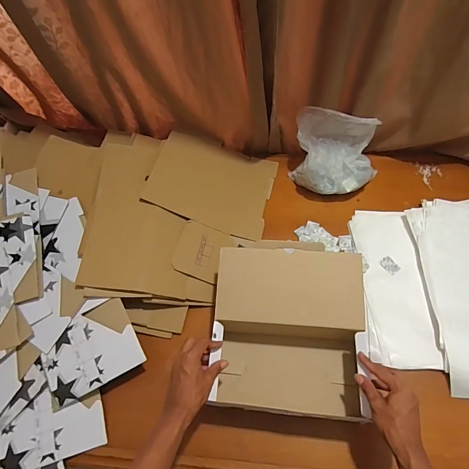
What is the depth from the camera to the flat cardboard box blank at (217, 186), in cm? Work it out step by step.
Edges: (153, 165), (267, 200)
Real size parallel to the image plane ≈ 31.3 cm
Size in the image = √((267 - 153)² + (200 - 165)²) = 119 px
Focal length ≈ 330 px
Depth = focal length · real size / size in the image = 330 · 31.3 / 119 = 86.8 cm
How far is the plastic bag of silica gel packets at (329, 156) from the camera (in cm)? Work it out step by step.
Edges: (289, 173), (376, 173)
Real size parallel to the image plane ≈ 21.7 cm
Size in the image = 376 - 289 = 87 px
Depth = focal length · real size / size in the image = 330 · 21.7 / 87 = 82.3 cm
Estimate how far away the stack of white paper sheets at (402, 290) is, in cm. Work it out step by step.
Edges: (382, 212), (409, 369)
Real size parallel to the image plane ≈ 35.3 cm
Size in the image = √((409 - 382)² + (369 - 212)²) = 159 px
Depth = focal length · real size / size in the image = 330 · 35.3 / 159 = 73.3 cm
